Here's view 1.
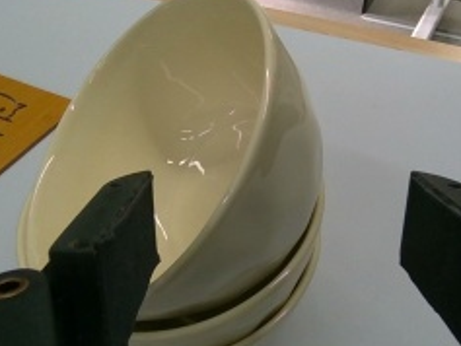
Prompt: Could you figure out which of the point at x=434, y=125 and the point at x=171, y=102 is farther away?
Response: The point at x=434, y=125

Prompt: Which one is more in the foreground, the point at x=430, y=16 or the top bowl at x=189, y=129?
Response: The top bowl at x=189, y=129

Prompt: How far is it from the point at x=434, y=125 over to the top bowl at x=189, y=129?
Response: 21.6 cm

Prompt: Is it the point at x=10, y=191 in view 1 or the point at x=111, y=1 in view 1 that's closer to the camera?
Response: The point at x=10, y=191 in view 1

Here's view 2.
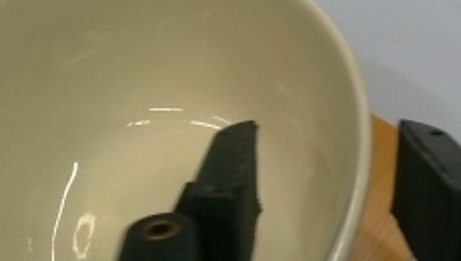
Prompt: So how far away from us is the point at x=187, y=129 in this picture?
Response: 17.4 cm

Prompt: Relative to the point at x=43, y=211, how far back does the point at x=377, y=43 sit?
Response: 2.5 cm

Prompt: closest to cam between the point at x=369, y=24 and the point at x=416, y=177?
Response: The point at x=416, y=177

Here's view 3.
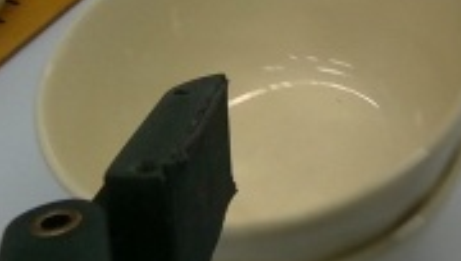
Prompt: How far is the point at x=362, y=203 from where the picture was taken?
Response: 12.2 cm

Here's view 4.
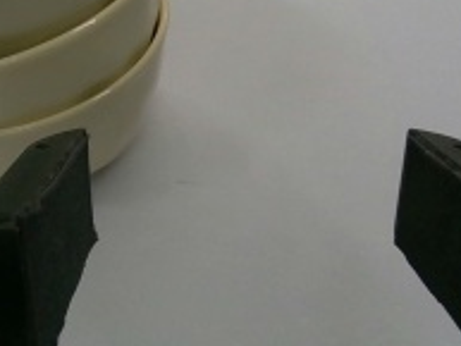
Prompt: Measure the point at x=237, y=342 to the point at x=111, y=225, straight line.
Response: 7.1 cm

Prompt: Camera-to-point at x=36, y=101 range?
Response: 15.3 cm

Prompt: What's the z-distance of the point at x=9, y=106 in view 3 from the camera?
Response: 29.3 cm

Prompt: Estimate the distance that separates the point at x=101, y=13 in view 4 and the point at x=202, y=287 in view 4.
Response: 11.1 cm

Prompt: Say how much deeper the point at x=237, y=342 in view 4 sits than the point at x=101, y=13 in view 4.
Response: 4.6 cm

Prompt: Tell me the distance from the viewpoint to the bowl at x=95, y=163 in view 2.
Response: 17.3 cm

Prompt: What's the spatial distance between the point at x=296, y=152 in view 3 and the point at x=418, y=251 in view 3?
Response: 6.0 cm

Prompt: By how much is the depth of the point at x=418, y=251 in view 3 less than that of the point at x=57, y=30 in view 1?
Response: 25.6 cm

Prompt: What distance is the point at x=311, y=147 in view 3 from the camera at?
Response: 22.0 cm

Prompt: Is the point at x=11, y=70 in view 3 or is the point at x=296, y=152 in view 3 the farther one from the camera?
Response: The point at x=11, y=70 in view 3

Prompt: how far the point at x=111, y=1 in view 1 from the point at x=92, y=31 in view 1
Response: 7.3 cm

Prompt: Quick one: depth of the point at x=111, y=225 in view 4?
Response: 22.0 cm

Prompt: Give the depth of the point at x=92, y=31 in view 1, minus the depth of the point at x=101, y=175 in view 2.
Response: 28.0 cm

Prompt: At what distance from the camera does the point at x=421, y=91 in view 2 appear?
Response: 16.9 cm

